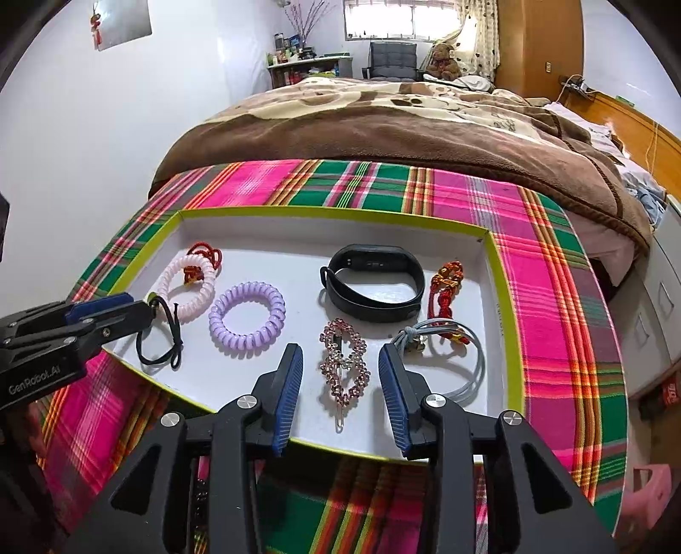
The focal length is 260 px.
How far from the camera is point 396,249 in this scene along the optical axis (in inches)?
6.94

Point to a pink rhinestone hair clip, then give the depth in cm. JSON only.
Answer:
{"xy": [345, 367], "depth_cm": 13.8}

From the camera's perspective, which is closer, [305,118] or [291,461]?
[291,461]

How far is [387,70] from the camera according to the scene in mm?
1802

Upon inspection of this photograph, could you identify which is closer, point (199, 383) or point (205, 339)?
point (199, 383)

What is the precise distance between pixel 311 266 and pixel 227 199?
0.173m

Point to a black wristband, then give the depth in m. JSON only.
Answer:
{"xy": [375, 288], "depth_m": 0.176}

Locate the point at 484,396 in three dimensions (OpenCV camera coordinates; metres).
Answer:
(0.082, 0.061, 0.121)

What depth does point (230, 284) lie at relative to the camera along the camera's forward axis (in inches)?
7.48

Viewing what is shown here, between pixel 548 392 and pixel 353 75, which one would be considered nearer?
pixel 548 392

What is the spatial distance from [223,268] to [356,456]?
0.174 metres

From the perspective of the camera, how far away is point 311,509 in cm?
9.3

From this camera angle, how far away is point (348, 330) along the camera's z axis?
15.1 cm

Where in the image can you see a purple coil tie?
(247, 318)

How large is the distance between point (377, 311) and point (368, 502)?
10.5cm

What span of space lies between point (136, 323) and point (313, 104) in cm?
88.5

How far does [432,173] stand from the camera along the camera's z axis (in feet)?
0.929

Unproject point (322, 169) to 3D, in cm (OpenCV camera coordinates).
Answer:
(-1.9, -14.6, 30.4)

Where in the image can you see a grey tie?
[451, 358]

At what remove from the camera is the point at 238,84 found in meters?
1.571

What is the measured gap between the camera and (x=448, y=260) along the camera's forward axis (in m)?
0.180
